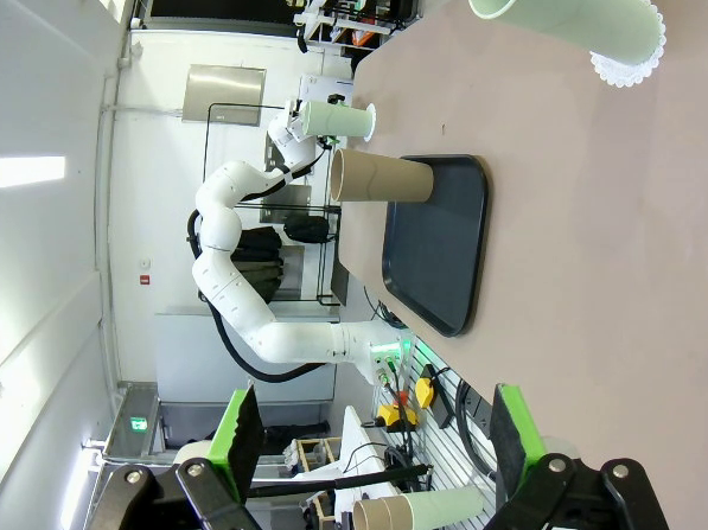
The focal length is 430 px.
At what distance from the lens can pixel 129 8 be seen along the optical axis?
11.211 feet

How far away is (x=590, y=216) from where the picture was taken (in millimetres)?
370

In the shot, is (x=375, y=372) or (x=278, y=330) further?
(x=375, y=372)

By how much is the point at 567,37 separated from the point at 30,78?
3.005 m

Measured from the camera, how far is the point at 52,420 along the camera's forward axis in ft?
8.352

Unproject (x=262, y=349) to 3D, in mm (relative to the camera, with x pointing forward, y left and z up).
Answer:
(1009, 221, -202)

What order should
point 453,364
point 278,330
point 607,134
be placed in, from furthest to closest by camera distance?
point 278,330
point 453,364
point 607,134

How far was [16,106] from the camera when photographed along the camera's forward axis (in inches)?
75.11

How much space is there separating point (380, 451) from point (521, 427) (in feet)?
3.848

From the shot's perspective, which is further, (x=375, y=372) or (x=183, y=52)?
(x=183, y=52)

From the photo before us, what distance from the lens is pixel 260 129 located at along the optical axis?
4.181 meters

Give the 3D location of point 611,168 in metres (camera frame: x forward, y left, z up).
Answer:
(0.342, -0.237, 0.091)

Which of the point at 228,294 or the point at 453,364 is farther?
the point at 228,294

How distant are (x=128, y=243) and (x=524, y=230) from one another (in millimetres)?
4457

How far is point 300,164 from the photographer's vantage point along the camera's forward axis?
1.240m

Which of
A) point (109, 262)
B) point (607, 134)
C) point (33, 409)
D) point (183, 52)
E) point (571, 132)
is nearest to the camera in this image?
point (607, 134)

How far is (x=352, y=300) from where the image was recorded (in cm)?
414.9

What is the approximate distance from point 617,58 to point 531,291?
0.875 feet

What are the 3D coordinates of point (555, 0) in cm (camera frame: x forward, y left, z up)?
(23.5, -13.8, 18.5)

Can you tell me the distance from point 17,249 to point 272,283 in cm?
253.1

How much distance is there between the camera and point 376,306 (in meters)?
1.294

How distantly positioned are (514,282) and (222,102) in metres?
4.196

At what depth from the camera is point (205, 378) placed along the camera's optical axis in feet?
14.029
